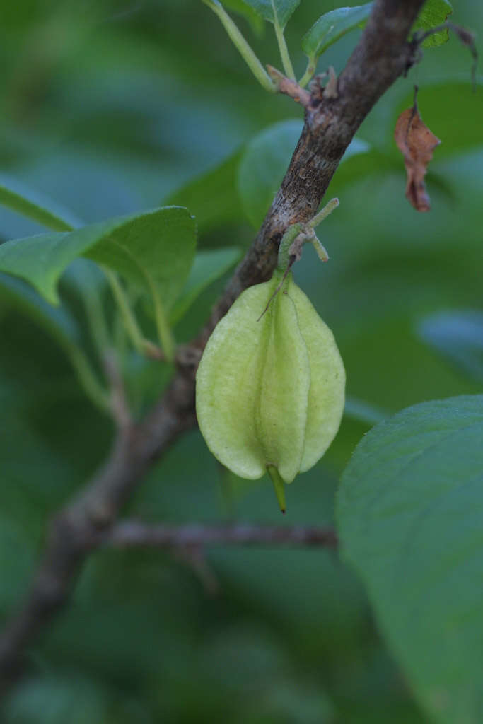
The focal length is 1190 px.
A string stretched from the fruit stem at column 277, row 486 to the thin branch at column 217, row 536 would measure 0.087 m.
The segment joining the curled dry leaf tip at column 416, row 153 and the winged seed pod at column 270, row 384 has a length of 0.049 m.
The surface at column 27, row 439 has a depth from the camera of 0.388 m.
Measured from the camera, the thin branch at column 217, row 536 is 0.289 m away.
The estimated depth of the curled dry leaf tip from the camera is 0.210 m.
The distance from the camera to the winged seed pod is 0.201 m.
